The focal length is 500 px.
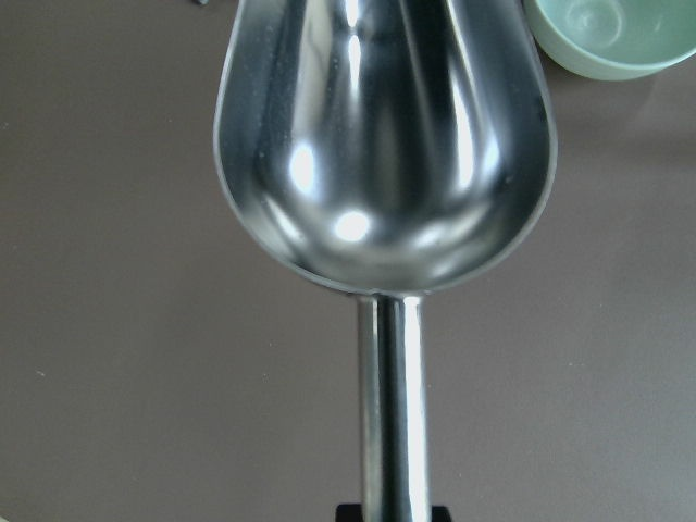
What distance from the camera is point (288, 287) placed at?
37.7 centimetres

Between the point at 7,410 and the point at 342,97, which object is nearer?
the point at 342,97

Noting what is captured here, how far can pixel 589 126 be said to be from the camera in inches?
15.72

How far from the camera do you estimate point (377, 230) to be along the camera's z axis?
14.8 centimetres

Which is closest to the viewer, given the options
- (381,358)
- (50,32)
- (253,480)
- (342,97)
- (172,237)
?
(381,358)

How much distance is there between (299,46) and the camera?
14.5 cm

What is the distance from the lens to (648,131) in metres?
0.399

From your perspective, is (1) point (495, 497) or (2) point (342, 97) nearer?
(2) point (342, 97)

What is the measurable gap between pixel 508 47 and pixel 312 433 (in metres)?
0.293

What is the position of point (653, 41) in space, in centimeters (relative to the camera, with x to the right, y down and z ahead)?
(22.7, -16.3, 37.4)

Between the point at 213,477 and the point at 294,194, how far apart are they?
28.4 centimetres

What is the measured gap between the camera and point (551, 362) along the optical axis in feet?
1.219

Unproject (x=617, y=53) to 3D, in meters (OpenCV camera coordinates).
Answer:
(0.208, -0.160, 0.389)

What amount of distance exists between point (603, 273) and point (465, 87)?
0.948 feet

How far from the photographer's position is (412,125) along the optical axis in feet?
0.489

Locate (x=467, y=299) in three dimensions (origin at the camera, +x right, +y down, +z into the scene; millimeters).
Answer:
(89, 30, 378)

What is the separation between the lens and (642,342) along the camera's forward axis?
37.5 centimetres

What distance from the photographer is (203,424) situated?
0.361 m

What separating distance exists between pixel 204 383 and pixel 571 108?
35.4cm

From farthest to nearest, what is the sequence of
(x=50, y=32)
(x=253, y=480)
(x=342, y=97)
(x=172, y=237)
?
(x=50, y=32) → (x=172, y=237) → (x=253, y=480) → (x=342, y=97)

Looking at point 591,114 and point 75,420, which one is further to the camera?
point 591,114

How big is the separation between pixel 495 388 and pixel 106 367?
285mm
